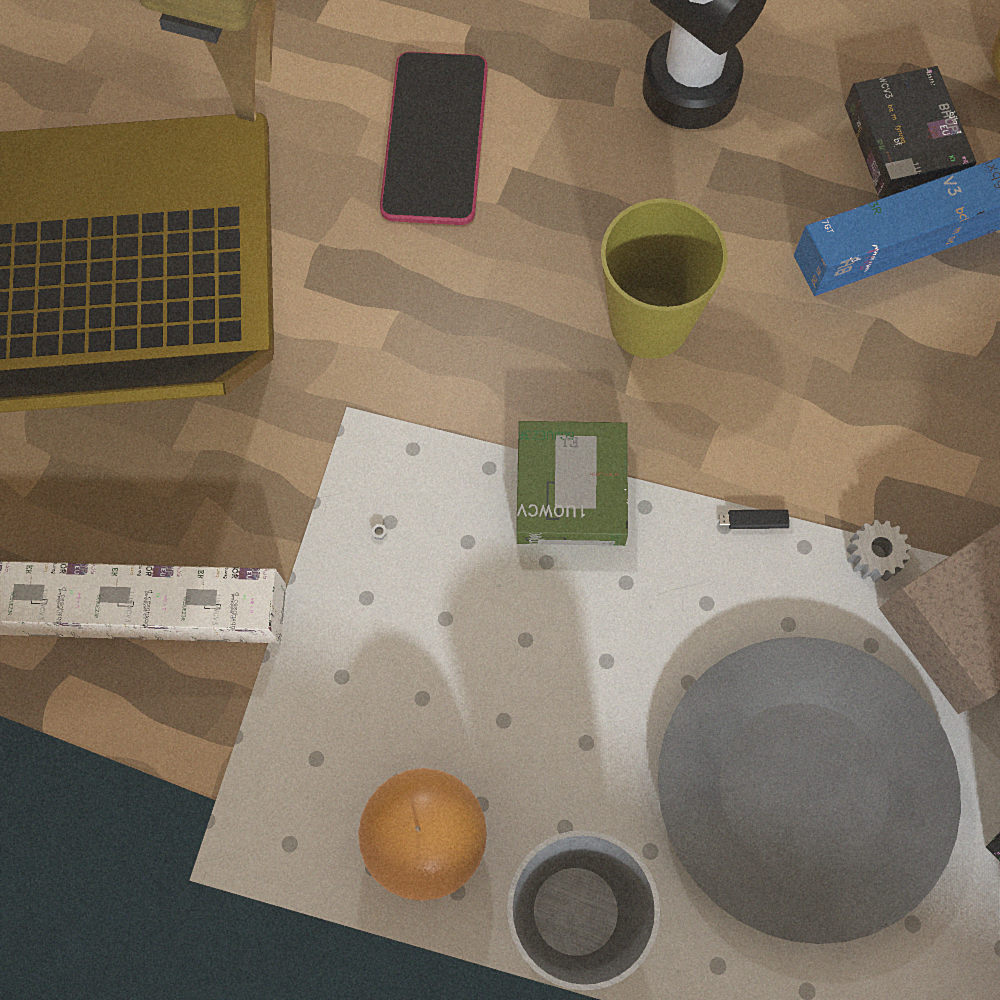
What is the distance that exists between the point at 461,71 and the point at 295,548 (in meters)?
0.402

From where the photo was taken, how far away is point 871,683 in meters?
0.848

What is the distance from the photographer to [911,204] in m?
0.926

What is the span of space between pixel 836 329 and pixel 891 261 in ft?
0.211

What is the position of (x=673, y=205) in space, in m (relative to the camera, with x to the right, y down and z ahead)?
(0.116, -0.198, 0.867)

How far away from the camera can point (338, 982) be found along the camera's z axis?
4.522 feet

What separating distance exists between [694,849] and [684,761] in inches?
2.17

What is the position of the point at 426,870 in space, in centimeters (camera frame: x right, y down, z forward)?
(-4.4, 21.9, 76.5)

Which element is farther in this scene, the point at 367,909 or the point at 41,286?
the point at 41,286

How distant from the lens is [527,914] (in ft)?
2.557

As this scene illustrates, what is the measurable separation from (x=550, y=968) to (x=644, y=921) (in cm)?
5.9

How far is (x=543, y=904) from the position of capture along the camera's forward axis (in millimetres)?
818

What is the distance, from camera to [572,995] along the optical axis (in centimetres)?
137.0

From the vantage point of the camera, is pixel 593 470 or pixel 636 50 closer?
pixel 593 470

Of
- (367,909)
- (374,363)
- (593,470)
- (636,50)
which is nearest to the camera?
(367,909)

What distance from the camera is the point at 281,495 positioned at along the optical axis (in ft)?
2.993

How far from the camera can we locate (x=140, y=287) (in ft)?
3.125

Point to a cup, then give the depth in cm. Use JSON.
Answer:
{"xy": [660, 273], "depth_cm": 93.6}
